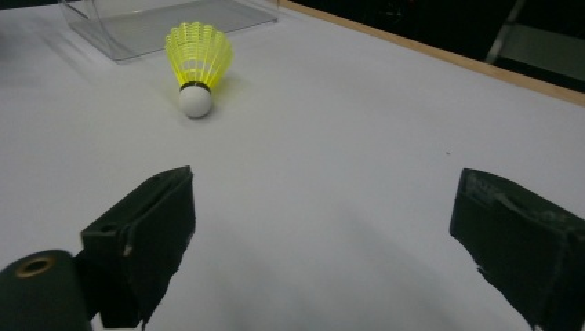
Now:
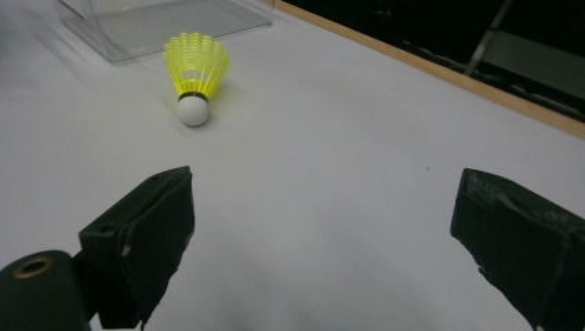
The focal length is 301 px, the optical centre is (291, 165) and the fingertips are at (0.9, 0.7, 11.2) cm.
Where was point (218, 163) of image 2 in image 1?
[221, 154]
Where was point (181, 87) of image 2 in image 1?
[182, 78]
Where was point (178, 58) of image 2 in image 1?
[179, 49]
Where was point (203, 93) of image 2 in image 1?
[205, 83]
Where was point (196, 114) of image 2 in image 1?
[198, 105]
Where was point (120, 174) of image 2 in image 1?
[120, 167]
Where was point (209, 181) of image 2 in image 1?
[211, 174]
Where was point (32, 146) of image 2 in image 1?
[32, 142]
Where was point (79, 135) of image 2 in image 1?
[80, 130]
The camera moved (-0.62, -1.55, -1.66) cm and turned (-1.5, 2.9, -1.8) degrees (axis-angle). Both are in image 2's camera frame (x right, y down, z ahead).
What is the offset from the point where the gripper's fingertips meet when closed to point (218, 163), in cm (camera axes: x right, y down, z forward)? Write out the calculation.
Same point in image 1: (221, 154)
Lens distortion: small
With the camera's turn undone = (221, 154) rotated by (1.5, -2.9, 1.8) degrees = (205, 143)
Parallax in y = 143 − 163 = -20 px
Pixels from centre = 143 − 165 = -22 px
Depth = (focal length × move down − pixels from centre × move ahead) / parallax = (301 × (-1.55) − (-22) × (-1.66)) / (-20) = (-466.55 − 36.52) / (-20) = -503.07 / (-20) = 25.2 cm
Right of the camera = (x − centre x) × depth / focal length = (218 − 291) × 25.2 / 301 = -6.1 cm
Down from the camera = (y − centre y) × depth / focal length = (163 − 165) × 25.2 / 301 = -0.2 cm
Offset = (right, down, depth) − fingertips = (-6.1, -0.2, 25.2) − (0.9, 0.7, 11.2) = (-7.0, -0.9, 14.0) cm
Between the fingers? no
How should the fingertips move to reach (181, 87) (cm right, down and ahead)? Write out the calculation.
Same point in image 1: (182, 78)
Lens distortion: small
With the camera's turn undone = (182, 78) rotated by (1.5, -2.9, 1.8) degrees = (166, 64)
Parallax in y = 64 − 87 = -23 px
Pixels from centre = 64 − 165 = -101 px
Depth = (focal length × move down − pixels from centre × move ahead) / parallax = (301 × (-1.55) − (-101) × (-1.66)) / (-23) = (-466.55 − 167.66) / (-23) = -634.21 / (-23) = 27.6 cm
Right of the camera = (x − centre x) × depth / focal length = (181 − 291) × 27.6 / 301 = -10.1 cm
Down from the camera = (y − centre y) × depth / focal length = (87 − 165) × 27.6 / 301 = -7.2 cm
Offset = (right, down, depth) − fingertips = (-10.1, -7.2, 27.6) − (0.9, 0.7, 11.2) = (-11.0, -7.9, 16.4) cm
Between the fingers? no
